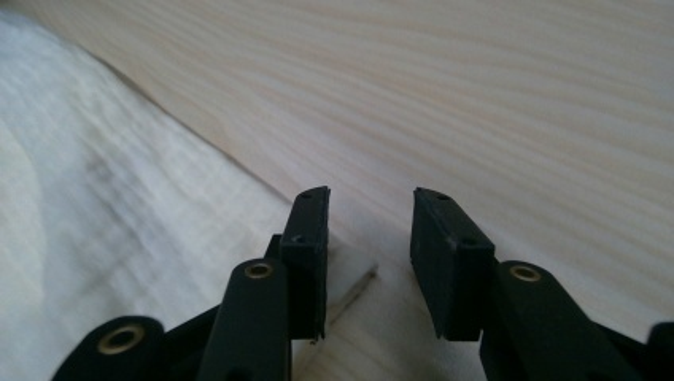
Estimate how far from the lens the spot at pixel (116, 210) is. Answer in cm.
=> about 13.0 centimetres
is the spot at pixel (356, 23) further away than 40 centimetres from cam
(Y/N)
=> N
Would you say the spot at pixel (151, 38) or the spot at pixel (550, 102) is farther from the camera?
=> the spot at pixel (151, 38)
How far does the spot at pixel (89, 281) lie from the point of view of this shot? Answer in cm.
=> about 11.7 centimetres
What's the camera depth reading for the spot at pixel (509, 226)? Answer in cm.
=> about 11.4 centimetres
